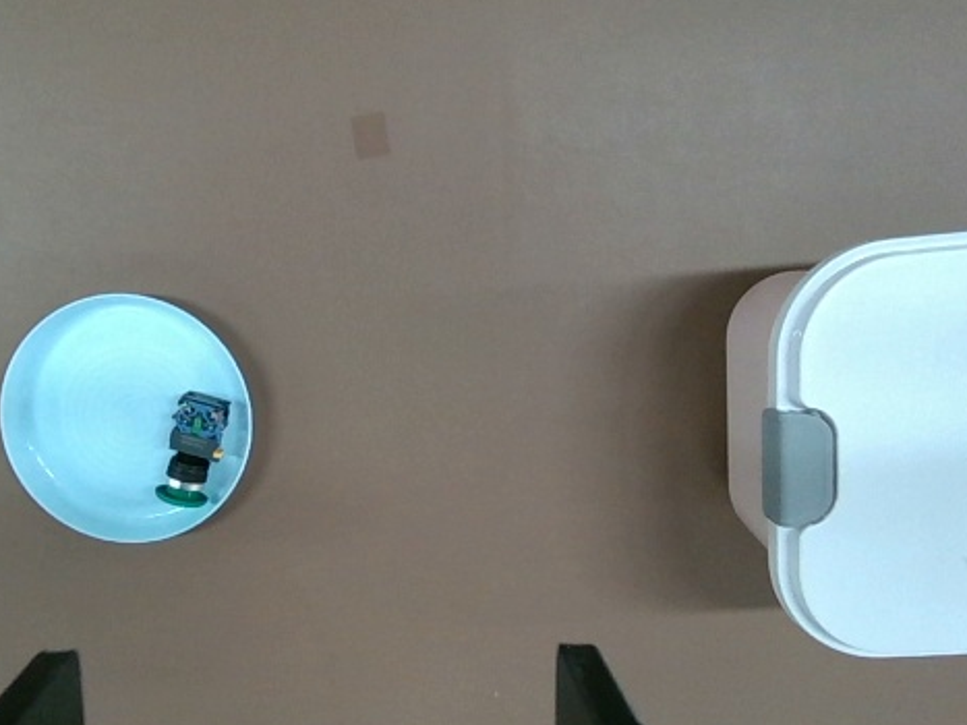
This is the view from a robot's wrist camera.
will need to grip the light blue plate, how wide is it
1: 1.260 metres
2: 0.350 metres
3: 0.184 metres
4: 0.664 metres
3
